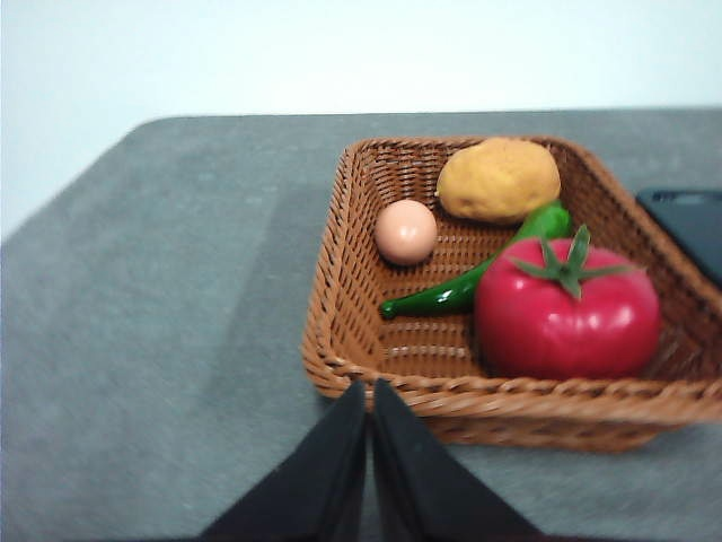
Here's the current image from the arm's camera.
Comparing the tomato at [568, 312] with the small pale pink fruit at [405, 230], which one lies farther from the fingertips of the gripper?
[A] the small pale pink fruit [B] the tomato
A
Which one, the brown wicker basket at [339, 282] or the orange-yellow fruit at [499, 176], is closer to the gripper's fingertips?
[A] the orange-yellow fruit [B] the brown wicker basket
B
